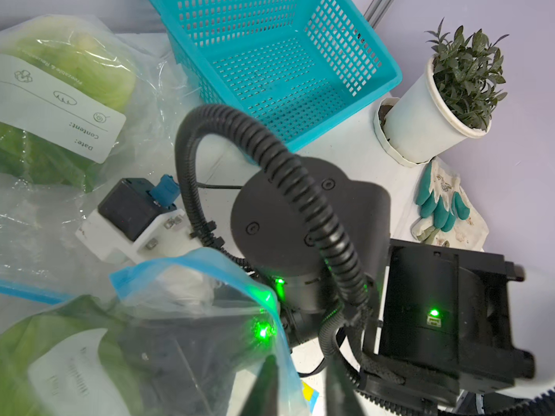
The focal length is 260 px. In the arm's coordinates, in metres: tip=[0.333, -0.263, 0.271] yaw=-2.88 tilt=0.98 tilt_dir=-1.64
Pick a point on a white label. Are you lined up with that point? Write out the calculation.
White label: pixel (32, 104)
Spot straight below the gripper: (214, 357)
Offset right in the image: about -0.187 m
Offset up in the image: about 0.184 m
Image right, in the arm's axes = (cos(yaw), sin(yaw)) = (cos(-2.88), sin(-2.88)) = (-0.966, -0.259)
Image up, in the arm's axes = (-sin(yaw), cos(yaw)) = (0.259, -0.966)
Move = offset right * image right + offset up * image up = -0.187 * (-0.966, -0.259) + 0.184 * (0.259, -0.966) = (0.228, -0.129) m
Target = tip + move = (0.333, -0.263) + (0.228, -0.129) = (0.561, -0.392) m
Distance to move = sqrt(0.228^2 + (-0.129)^2) = 0.262 m
Lined up (within 0.02 m)? 0.262 >= 0.02, so no
